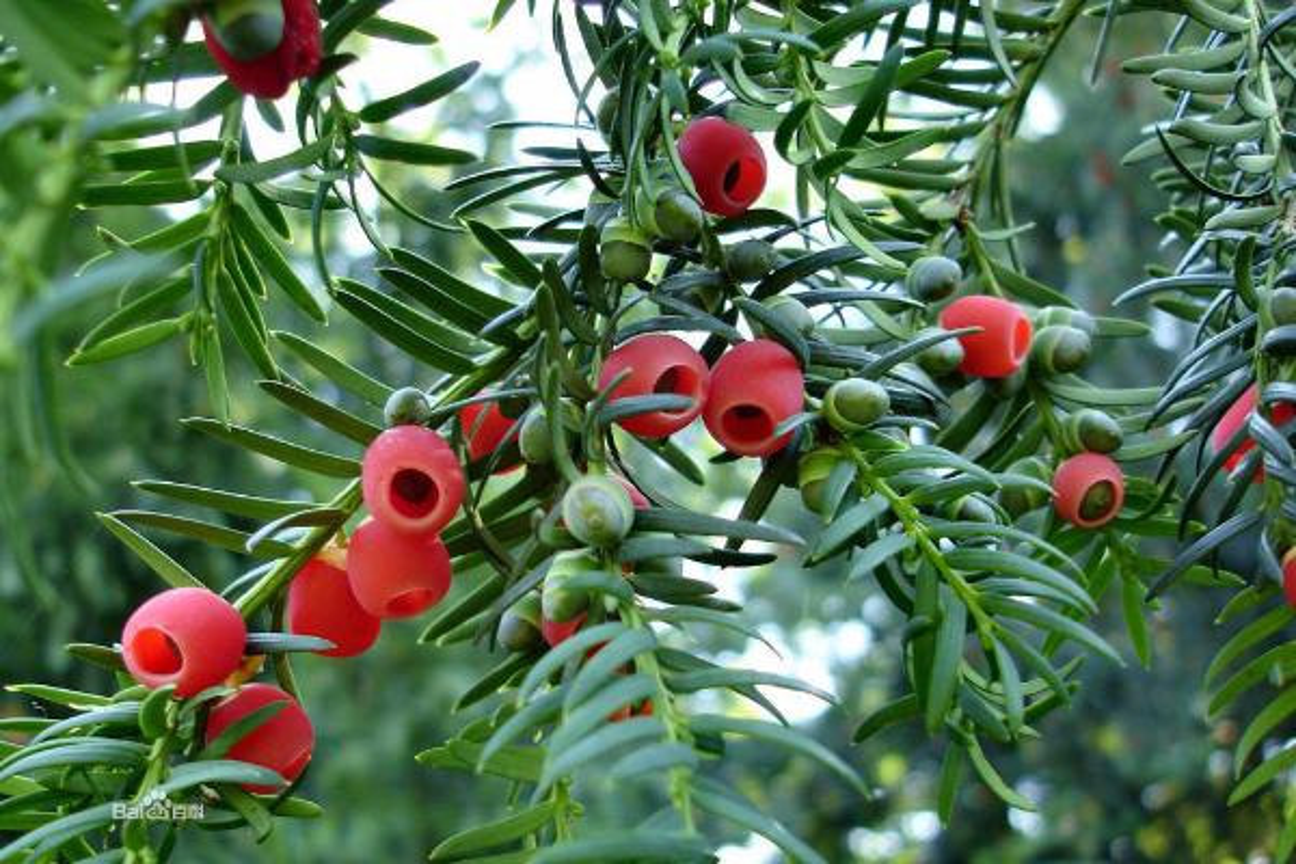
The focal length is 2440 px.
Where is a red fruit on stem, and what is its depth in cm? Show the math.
Location: (184, 640)
Opposite edges: (122, 651), (247, 629)
Size in pixels = √((247 − 122)² + (651 − 629)²) = 127 px
True size ≈ 1.1 cm
Distance from the camera = focal length × true size / size in pixels = 2440 × 1.1 / 127 = 21.1 cm
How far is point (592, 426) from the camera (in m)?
0.19
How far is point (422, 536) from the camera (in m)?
0.20
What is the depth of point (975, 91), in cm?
26.0
